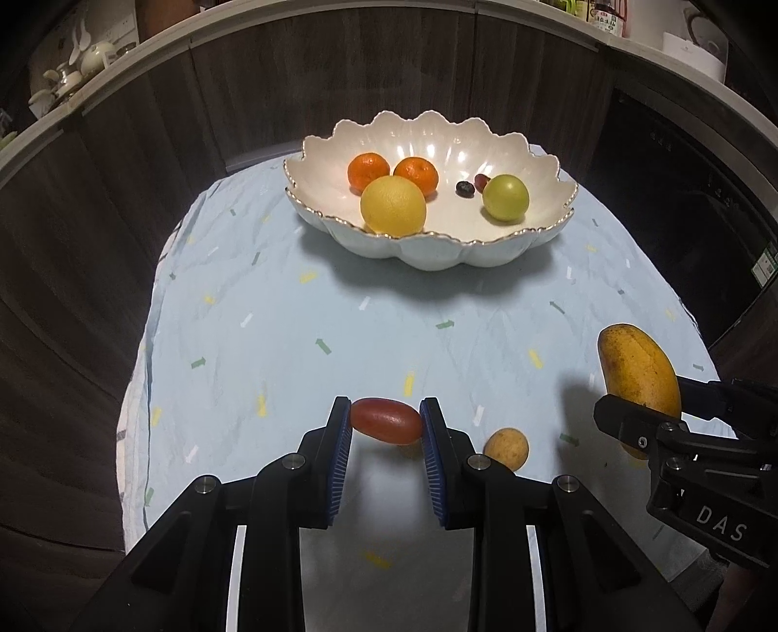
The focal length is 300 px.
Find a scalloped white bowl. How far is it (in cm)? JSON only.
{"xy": [550, 195], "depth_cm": 24.5}
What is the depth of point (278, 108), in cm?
47.2
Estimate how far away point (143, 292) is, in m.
0.684
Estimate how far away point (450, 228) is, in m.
0.267
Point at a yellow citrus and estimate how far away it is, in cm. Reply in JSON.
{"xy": [393, 205], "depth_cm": 21.9}
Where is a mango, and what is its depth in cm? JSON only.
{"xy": [637, 375], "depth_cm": 10.1}
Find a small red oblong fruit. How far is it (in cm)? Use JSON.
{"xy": [387, 427], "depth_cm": 10.6}
